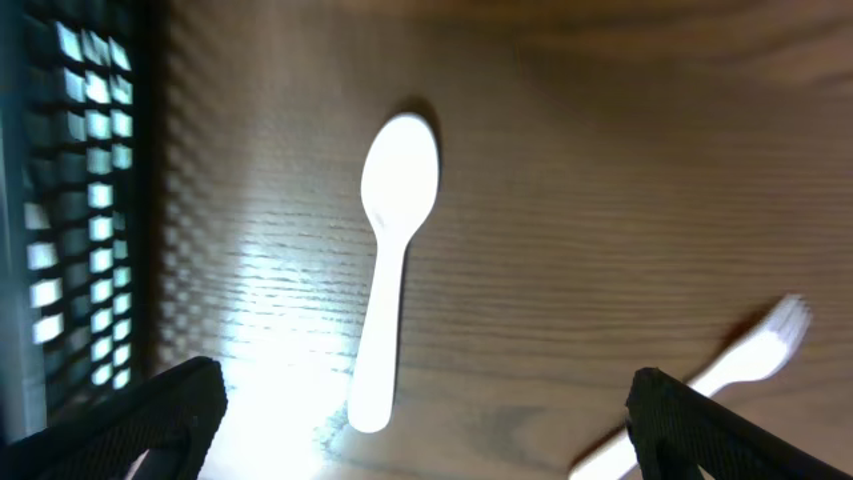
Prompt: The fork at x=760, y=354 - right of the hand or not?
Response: yep

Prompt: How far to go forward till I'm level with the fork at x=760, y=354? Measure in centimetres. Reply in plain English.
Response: Along the gripper's pointing direction, the fork at x=760, y=354 lies ahead of the fingertips by 11.2 cm.

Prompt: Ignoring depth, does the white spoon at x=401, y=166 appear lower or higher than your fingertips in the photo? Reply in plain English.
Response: The white spoon at x=401, y=166 is higher in the photo.

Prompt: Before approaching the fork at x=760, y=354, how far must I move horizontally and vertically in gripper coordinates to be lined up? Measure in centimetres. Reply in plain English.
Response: To center the fork at x=760, y=354 on the tool axis, the gripper moves 18.0 cm to the right and 8.0 cm down.

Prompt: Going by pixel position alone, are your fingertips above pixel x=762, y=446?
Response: Yep.

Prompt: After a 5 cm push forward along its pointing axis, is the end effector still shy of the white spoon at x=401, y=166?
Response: yep

